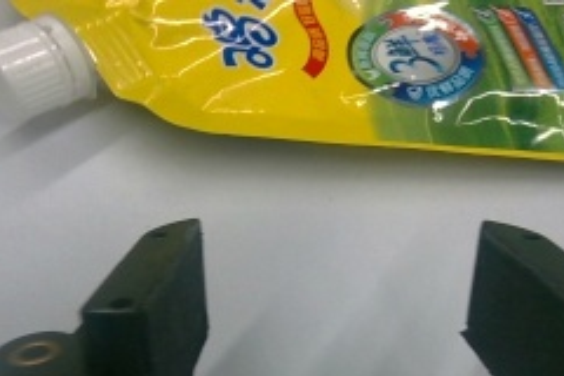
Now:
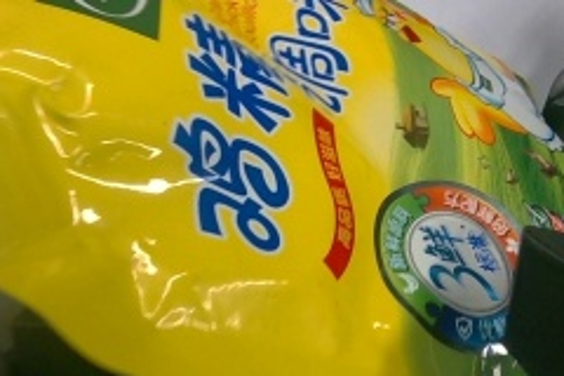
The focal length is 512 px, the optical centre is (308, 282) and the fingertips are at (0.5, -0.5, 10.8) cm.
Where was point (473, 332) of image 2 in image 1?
[422, 94]
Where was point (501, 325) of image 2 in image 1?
[446, 87]
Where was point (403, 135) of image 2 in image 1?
out of view
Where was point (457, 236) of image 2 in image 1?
[413, 39]
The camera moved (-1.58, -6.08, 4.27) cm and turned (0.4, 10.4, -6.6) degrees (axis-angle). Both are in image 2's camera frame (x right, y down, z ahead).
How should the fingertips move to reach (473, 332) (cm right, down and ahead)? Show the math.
In image 1: (422, 94)
Lens distortion: small
Without the rotation = (422, 94) rotated by (-0.4, -10.4, 6.6) degrees = (347, 112)
Shift in y = 112 - 332 = -220 px
Pixels from centre = 112 - 282 = -170 px
Depth = (focal length × move down - pixels from centre × move ahead) / shift = (512 × (-6.08) - (-170) × 4.27) / (-220) = (-3112.96 - (-725.9)) / (-220) = -2387.06 / (-220) = 10.9 cm
Right of the camera = (x - centre x) × depth / focal length = (473 - 308) × 10.9 / 512 = 3.5 cm
Down from the camera = (y - centre y) × depth / focal length = (332 - 282) × 10.9 / 512 = 1.1 cm
From the fingertips = (right, down, depth) - fingertips = (3.5, 1.1, 10.9) - (0.5, -0.5, 10.8) = (3.0, 1.6, 0.1) cm
Would closing now pinch that exact spot? maybe
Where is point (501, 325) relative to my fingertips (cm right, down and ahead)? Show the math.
In image 1: (446, 87)
Lens distortion: small
Without the rotation = (446, 87) rotated by (-0.4, -10.4, 6.6) degrees = (370, 109)
Shift in y = 109 - 325 = -216 px
Pixels from centre = 109 - 282 = -173 px
Depth = (focal length × move down - pixels from centre × move ahead) / shift = (512 × (-6.08) - (-173) × 4.27) / (-216) = (-3112.96 - (-738.71)) / (-216) = -2374.25 / (-216) = 11.0 cm
Right of the camera = (x - centre x) × depth / focal length = (501 - 308) × 11.0 / 512 = 4.1 cm
Down from the camera = (y - centre y) × depth / focal length = (325 - 282) × 11.0 / 512 = 0.9 cm
From the fingertips = (right, down, depth) - fingertips = (4.1, 0.9, 11.0) - (0.5, -0.5, 10.8) = (3.6, 1.4, 0.2) cm
Would closing now pinch that exact spot? maybe
